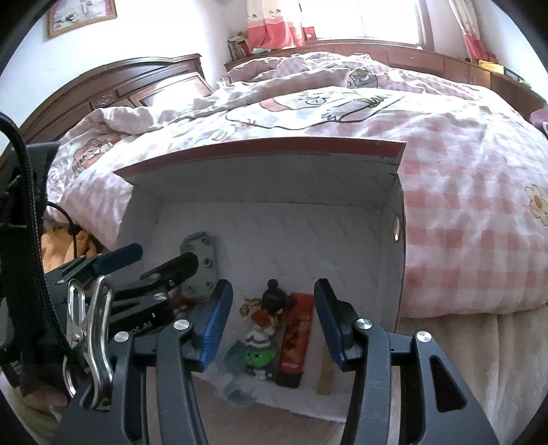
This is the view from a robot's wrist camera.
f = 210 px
1. Please report the distance between the lens and the red tube located at 295,339. Answer in cm.
14.6
2. Of the two, pixel 323,116 and pixel 351,76, which is closest to the camera?
pixel 323,116
3. What depth would a depth sensor at the camera report for the figurine located at 265,329, in cm?
15.1
4. If I'm looking through this camera, how far away is pixel 314,214, in cm?
18.5
5. Looking at this photo, what's the depth of pixel 194,154, in cm?
14.2
6. Quick one: depth of pixel 139,129, in cm?
50.2
7. How far does pixel 203,292 lie from the point of view of this shot, in cm?
18.9
